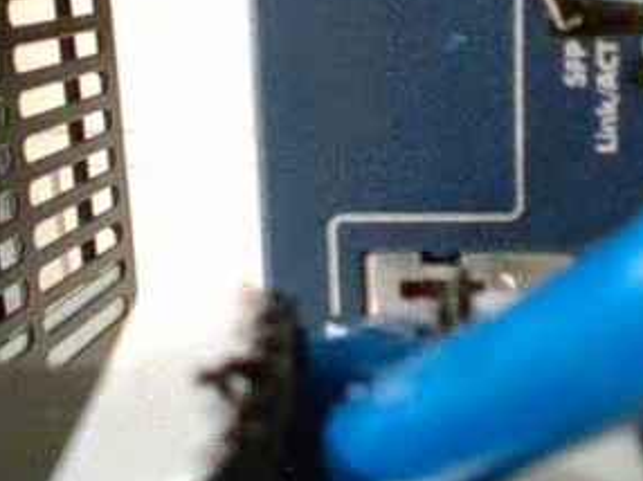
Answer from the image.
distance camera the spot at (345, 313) That's 11.7 centimeters.
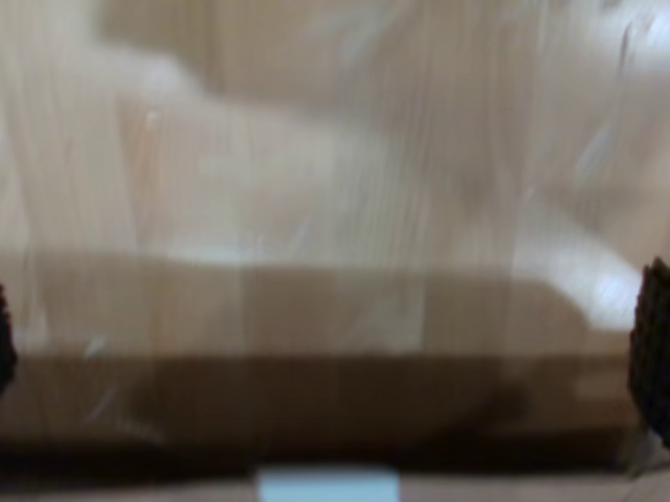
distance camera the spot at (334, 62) That's 27.2 centimeters.
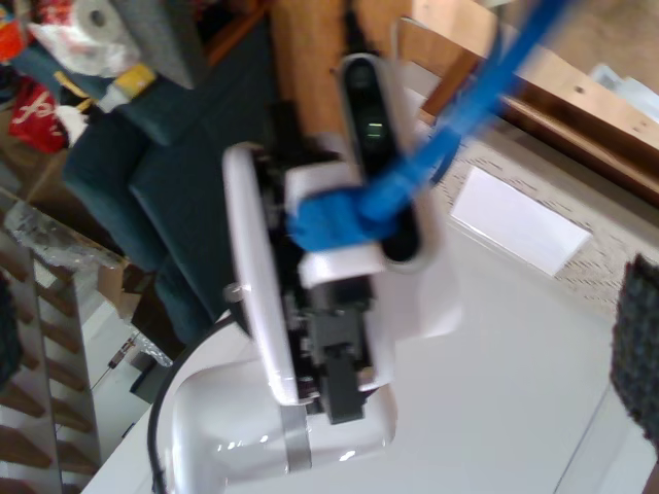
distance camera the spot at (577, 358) That's 157.5 centimeters.
